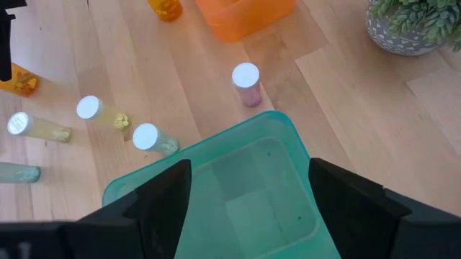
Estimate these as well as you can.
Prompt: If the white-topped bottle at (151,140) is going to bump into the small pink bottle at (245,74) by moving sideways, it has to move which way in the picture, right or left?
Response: right

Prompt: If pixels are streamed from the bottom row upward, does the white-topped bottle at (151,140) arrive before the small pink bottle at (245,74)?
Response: yes

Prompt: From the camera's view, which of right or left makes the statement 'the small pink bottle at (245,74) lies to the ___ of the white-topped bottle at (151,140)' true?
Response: right

